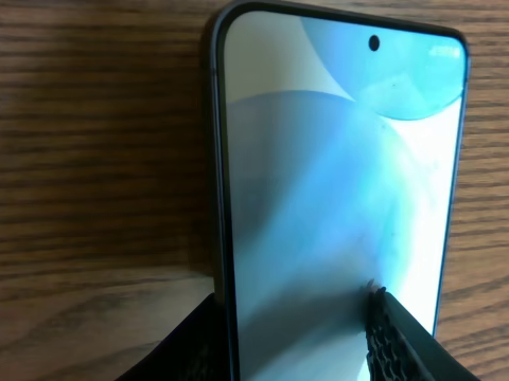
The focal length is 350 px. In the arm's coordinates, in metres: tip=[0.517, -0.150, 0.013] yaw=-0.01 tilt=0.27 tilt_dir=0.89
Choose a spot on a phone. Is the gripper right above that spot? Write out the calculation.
Phone: at (337, 84)
Spot straight below the gripper: (287, 312)
Offset right in the picture ~ 0.010 m
Offset up in the picture ~ 0.061 m
Picture right, in the arm's axes = (cos(yaw), sin(yaw)) = (cos(-0.01), sin(-0.01)) = (1.000, -0.010)
Picture up, in the arm's axes = (-sin(yaw), cos(yaw)) = (0.010, 1.000)
Move = offset right * picture right + offset up * picture up = 0.010 * (1.000, -0.010) + 0.061 * (0.010, 1.000) = (0.011, 0.061) m
New position = tip + move = (0.517, -0.150) + (0.011, 0.061) = (0.528, -0.089) m
Distance to move = sqrt(0.011**2 + 0.061**2) = 0.062 m
Lined up (within 0.02 m)? 0.062 >= 0.02, so no
